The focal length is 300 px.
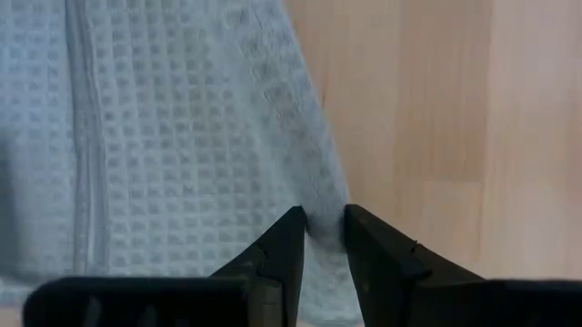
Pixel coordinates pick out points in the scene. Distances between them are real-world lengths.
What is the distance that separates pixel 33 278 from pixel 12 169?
0.046m

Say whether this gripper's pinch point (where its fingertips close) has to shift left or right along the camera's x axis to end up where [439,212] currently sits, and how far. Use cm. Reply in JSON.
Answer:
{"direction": "right", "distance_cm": 5.8}

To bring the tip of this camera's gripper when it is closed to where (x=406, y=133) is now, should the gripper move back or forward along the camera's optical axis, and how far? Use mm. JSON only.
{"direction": "forward", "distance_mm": 27}

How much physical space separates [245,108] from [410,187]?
83mm

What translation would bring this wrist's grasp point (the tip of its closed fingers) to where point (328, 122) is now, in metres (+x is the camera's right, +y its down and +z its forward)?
(0.006, -0.039, 0.023)

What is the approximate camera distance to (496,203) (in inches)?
5.53

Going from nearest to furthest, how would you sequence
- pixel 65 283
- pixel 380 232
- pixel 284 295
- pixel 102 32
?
pixel 65 283 < pixel 284 295 < pixel 380 232 < pixel 102 32

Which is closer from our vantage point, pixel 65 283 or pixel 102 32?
pixel 65 283

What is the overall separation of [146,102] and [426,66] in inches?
4.96

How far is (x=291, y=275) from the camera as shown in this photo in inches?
2.60

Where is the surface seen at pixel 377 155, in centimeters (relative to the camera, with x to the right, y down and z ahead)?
(3.9, -0.5, 13.5)

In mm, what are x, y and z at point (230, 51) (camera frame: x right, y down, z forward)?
(-26, -48, 122)

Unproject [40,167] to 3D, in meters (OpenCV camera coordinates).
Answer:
(-0.105, 0.000, 0.121)

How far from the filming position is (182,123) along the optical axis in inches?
4.89

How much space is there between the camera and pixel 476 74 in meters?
0.139

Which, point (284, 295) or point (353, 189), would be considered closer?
point (284, 295)

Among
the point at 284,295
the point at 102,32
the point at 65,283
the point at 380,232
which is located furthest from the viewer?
the point at 102,32

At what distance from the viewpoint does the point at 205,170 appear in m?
0.126

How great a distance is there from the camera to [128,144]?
0.404 feet

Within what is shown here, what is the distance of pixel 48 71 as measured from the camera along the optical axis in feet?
0.392

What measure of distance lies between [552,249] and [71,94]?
0.232 m

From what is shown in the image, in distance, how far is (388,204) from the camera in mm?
135

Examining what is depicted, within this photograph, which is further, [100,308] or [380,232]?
[380,232]

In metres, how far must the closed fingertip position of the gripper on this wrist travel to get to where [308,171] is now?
0.020

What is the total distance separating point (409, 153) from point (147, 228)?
121mm

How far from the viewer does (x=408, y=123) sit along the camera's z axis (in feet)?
0.447

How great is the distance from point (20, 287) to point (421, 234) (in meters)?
0.174
